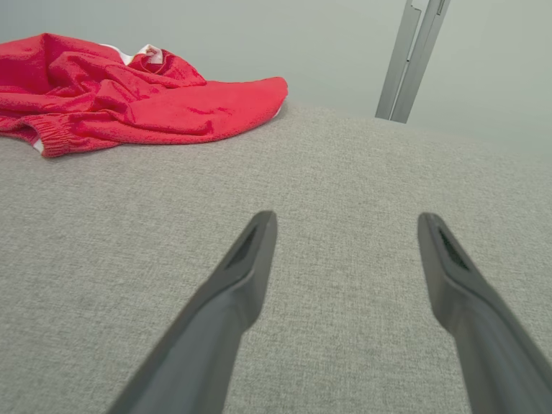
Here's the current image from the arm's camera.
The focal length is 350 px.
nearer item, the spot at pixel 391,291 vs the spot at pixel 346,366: spot at pixel 346,366
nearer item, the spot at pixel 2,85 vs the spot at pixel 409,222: spot at pixel 409,222
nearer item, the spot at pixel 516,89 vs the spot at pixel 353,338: spot at pixel 353,338
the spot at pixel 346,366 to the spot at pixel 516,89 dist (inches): 28.5
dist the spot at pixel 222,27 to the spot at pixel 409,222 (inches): 24.2
